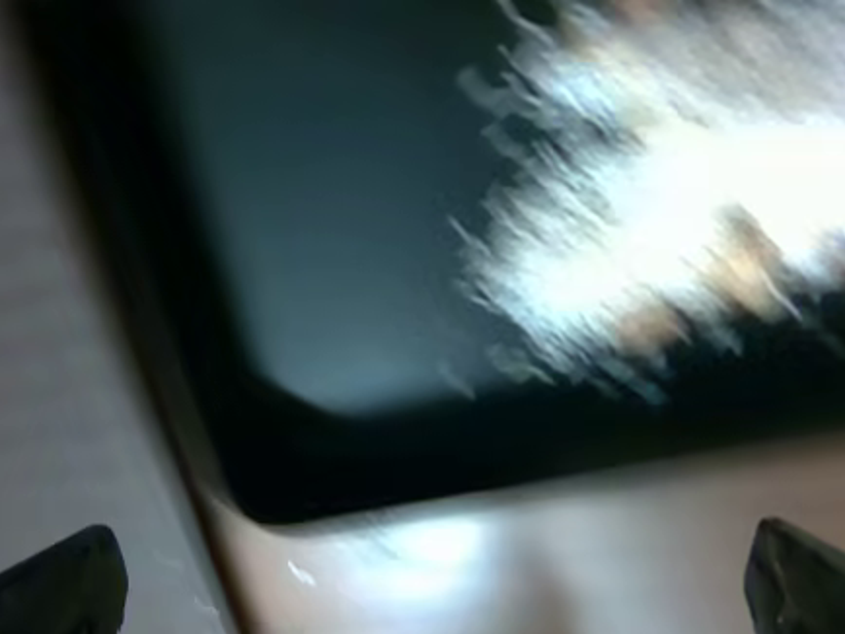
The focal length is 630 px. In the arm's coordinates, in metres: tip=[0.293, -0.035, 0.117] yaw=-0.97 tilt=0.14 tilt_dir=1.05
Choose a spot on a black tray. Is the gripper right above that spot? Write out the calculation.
Black tray: at (265, 119)
Spot straight below the gripper: (446, 335)
Gap right in the image ≈ -0.058 m
Gap up in the image ≈ 0.071 m
Image right, in the arm's axes = (cos(yaw), sin(yaw)) = (cos(-0.97), sin(-0.97)) = (0.565, -0.825)
Image up, in the arm's axes = (-sin(yaw), cos(yaw)) = (0.825, 0.565)
Move = gap right × image right + gap up × image up = -0.058 × (0.565, -0.825) + 0.071 × (0.825, 0.565) = (0.026, 0.088) m
New position = tip + move = (0.293, -0.035) + (0.026, 0.088) = (0.319, 0.053) m
Length of the move = √(0.026² + 0.088²) = 0.092 m
Lined up (within 0.02 m)? 0.092 ≥ 0.02, so no
